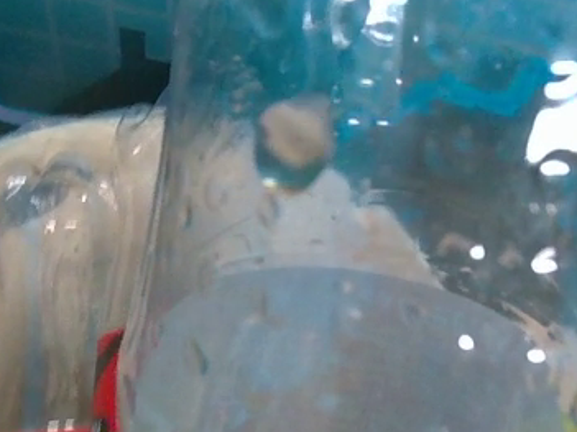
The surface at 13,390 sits 263 millimetres from the camera.
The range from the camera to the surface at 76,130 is 304 millimetres.
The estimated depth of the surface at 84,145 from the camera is 312 millimetres.
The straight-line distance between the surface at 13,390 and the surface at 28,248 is 82 millimetres.
